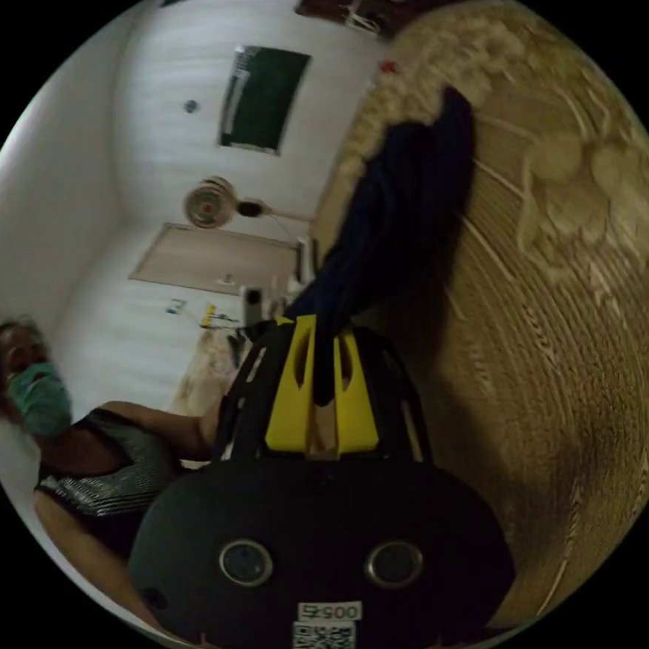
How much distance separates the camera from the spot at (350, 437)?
Approximately 6.2 cm
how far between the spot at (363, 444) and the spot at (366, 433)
Approximately 0.4 cm
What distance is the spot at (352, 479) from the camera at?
Approximately 4.5 cm
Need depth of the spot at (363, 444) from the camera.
Approximately 6.0 cm
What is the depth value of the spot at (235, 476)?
Approximately 4.4 cm
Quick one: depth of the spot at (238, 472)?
Approximately 4.5 cm
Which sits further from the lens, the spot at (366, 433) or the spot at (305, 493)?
The spot at (366, 433)
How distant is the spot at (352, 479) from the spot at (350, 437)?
Approximately 1.8 cm
